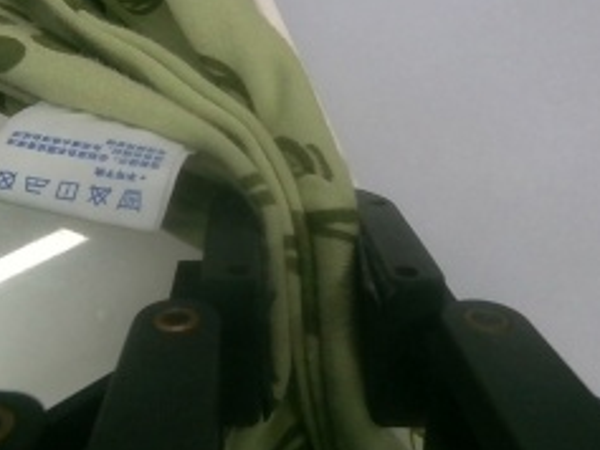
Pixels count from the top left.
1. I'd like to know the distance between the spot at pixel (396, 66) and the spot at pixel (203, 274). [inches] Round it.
8 inches.
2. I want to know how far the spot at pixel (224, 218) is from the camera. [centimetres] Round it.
9 centimetres.
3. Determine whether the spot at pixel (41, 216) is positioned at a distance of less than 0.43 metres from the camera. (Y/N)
Y.
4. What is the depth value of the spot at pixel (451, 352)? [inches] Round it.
3 inches.
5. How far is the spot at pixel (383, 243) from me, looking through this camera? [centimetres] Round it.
9 centimetres.
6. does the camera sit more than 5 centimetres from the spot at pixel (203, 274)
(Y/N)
Y.
